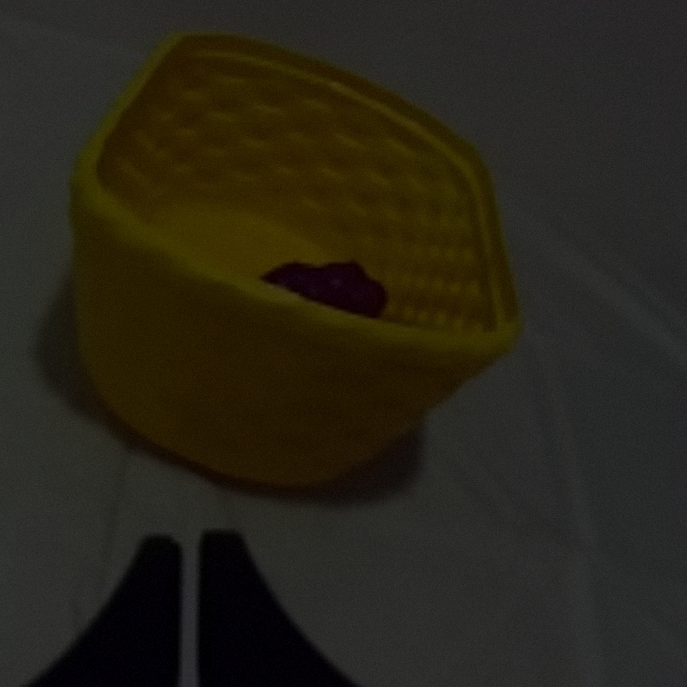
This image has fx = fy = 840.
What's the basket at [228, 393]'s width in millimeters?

161

